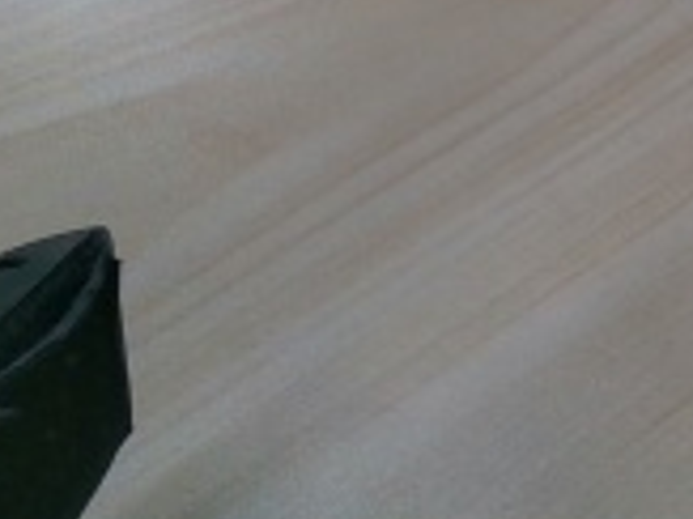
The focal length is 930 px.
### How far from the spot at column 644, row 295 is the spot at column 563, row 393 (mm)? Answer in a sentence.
The spot at column 644, row 295 lies at a distance from the spot at column 563, row 393 of about 23 millimeters.

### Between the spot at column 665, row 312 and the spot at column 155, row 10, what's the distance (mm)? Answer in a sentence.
The distance of the spot at column 665, row 312 from the spot at column 155, row 10 is about 108 millimeters.

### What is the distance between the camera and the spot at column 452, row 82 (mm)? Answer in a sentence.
From the viewpoint of this photo, the spot at column 452, row 82 is 169 millimeters away.

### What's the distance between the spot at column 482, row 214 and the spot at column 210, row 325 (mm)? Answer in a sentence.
The straight-line distance between the spot at column 482, row 214 and the spot at column 210, row 325 is 48 millimeters.

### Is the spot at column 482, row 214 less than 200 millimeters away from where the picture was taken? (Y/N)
Y.

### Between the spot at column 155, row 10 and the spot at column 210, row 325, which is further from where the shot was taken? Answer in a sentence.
From the camera's viewpoint, the farther of the spot at column 210, row 325 and the spot at column 155, row 10 is the spot at column 155, row 10.

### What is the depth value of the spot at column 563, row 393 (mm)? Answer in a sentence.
The estimated depth of the spot at column 563, row 393 from the camera is 137 millimeters.

